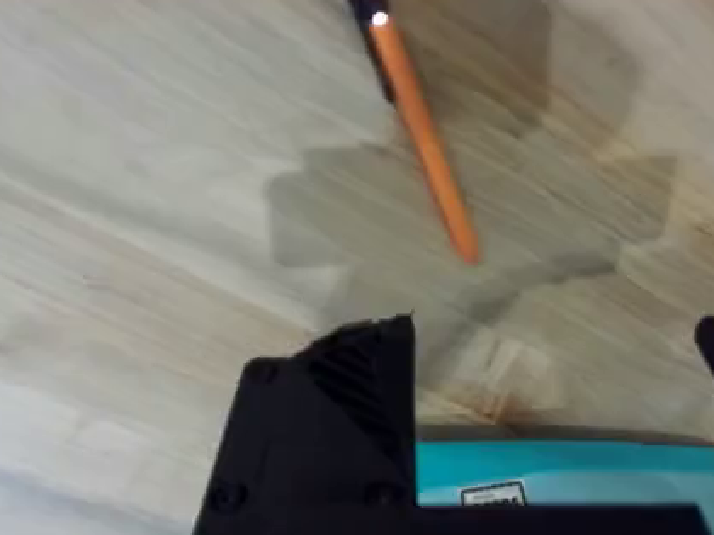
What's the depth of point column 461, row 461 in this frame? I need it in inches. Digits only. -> 12.2
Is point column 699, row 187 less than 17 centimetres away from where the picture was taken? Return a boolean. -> false
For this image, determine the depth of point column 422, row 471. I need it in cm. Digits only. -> 30.9
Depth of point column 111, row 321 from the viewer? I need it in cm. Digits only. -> 29.1
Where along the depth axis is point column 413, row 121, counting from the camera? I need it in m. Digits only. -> 0.257
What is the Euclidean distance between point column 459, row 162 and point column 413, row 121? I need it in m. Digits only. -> 0.030
